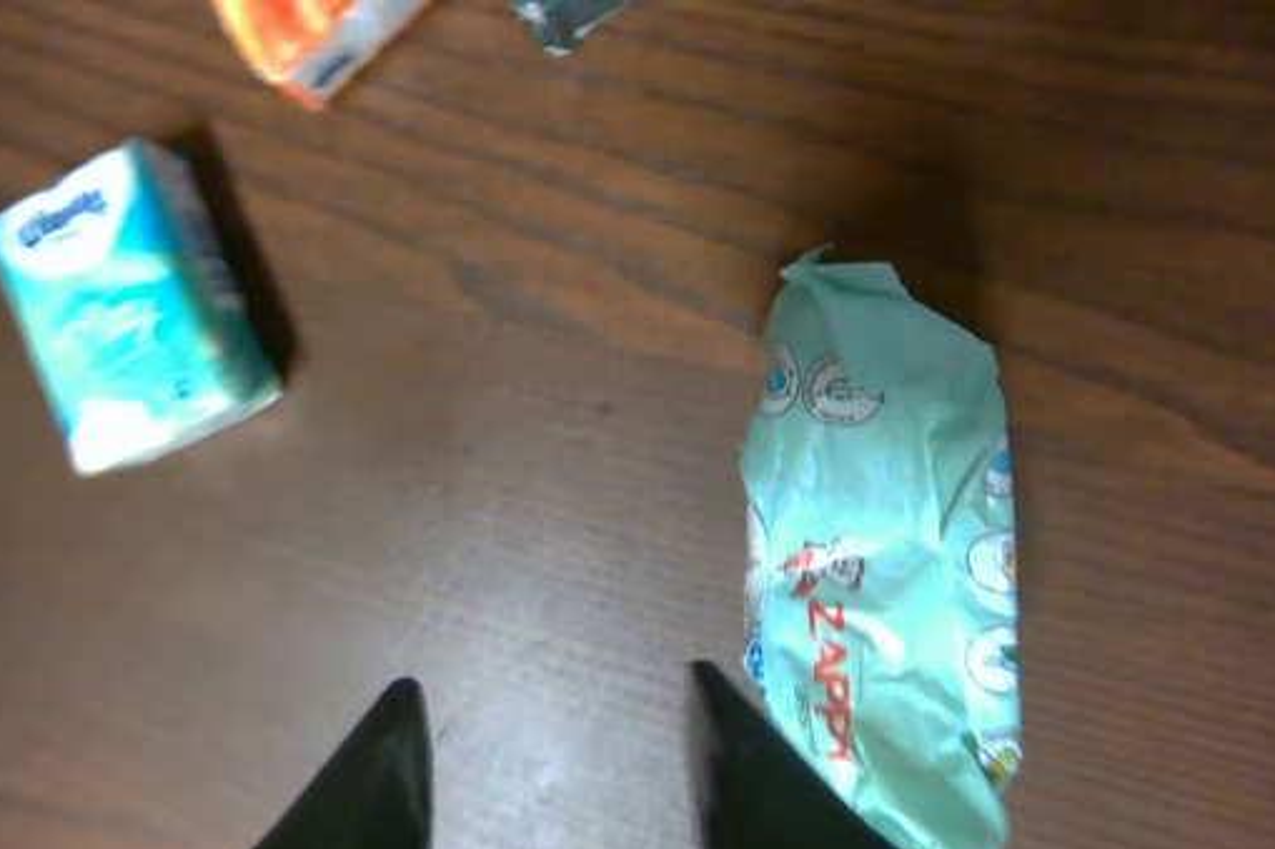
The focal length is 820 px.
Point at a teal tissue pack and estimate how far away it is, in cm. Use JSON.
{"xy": [151, 364], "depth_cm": 20.5}
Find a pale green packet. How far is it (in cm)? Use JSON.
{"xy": [875, 459], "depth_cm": 13.0}
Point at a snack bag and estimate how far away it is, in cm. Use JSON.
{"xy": [306, 41], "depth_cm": 19.2}
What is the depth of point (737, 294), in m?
0.200
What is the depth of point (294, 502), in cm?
23.2
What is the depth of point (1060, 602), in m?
0.188
